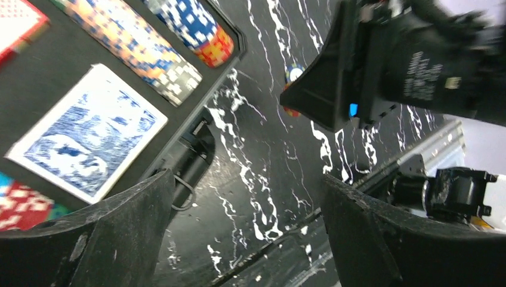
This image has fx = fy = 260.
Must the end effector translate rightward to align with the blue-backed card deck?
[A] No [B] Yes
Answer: A
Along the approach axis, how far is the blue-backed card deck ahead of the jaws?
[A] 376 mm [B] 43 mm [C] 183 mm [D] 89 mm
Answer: B
